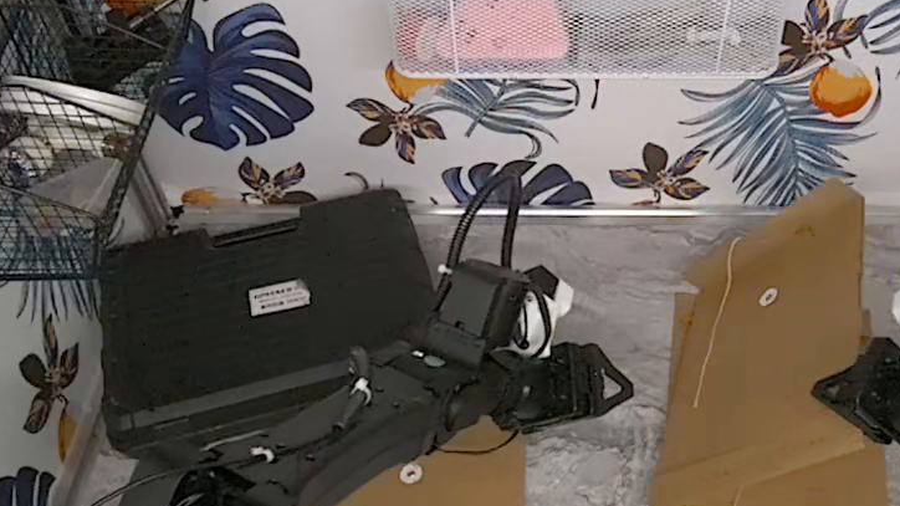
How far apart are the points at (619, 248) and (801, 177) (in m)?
0.266
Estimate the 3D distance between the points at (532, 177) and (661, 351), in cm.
31.2
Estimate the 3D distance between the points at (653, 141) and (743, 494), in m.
0.480
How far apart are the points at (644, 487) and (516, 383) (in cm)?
27.3
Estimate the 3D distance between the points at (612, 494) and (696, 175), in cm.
47.9
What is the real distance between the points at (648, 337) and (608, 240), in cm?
16.7
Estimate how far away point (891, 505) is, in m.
0.976
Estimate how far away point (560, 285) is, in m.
0.875
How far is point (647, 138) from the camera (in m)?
1.197
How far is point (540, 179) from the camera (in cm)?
124.6
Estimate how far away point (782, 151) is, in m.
1.211
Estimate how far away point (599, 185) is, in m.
1.256
